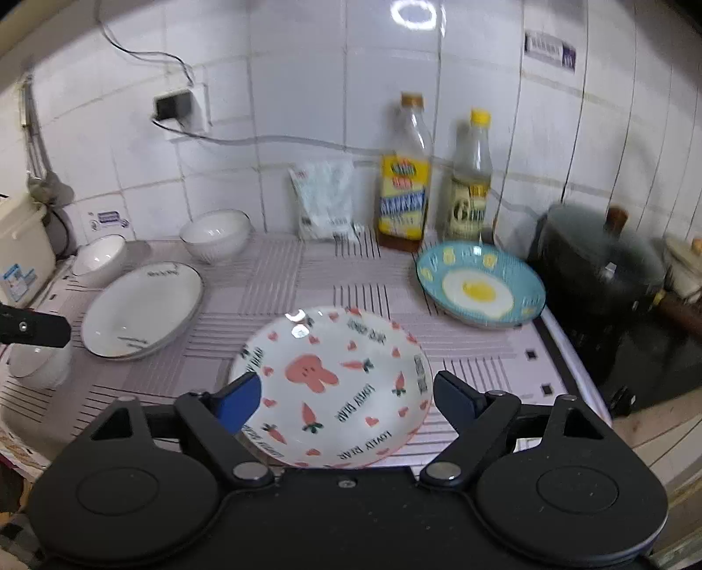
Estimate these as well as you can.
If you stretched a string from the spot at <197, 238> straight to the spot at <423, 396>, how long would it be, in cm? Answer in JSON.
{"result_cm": 44}
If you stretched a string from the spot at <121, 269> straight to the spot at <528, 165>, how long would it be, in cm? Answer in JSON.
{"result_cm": 79}
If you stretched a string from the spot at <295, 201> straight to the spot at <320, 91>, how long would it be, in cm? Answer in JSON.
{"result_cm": 20}
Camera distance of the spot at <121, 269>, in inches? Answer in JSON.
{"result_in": 20}
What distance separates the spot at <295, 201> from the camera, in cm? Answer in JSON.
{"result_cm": 57}
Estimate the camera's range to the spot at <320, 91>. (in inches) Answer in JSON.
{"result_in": 17}
